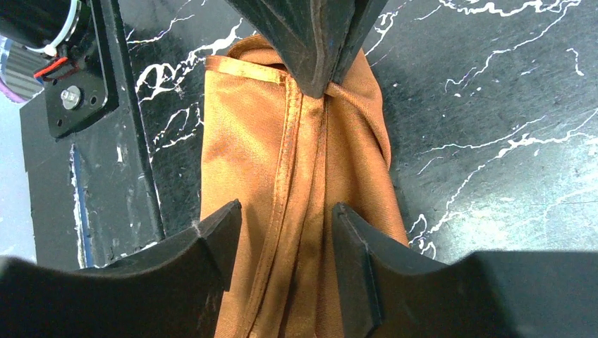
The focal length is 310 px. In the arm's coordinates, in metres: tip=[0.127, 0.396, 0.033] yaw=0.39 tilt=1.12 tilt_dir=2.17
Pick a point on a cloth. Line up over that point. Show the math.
Cloth: at (295, 154)
Going straight down, the gripper lands at: (283, 208)
Error right in the picture ≈ 0.007 m
Error up in the picture ≈ 0.026 m
Picture right, in the arm's axes = (cos(yaw), sin(yaw)) = (cos(0.39), sin(0.39)) = (0.925, 0.380)
Picture up, in the arm's axes = (-sin(yaw), cos(yaw)) = (-0.380, 0.925)
Move = error right × picture right + error up × picture up = 0.007 × (0.925, 0.380) + 0.026 × (-0.380, 0.925) = (-0.003, 0.027) m
New position = tip + move = (0.127, 0.396) + (-0.003, 0.027) = (0.124, 0.423) m
Length of the move = √((-0.003)² + 0.027²) = 0.027 m
Lined up before the move (within 0.02 m)? 0.027 ≥ 0.02, so no
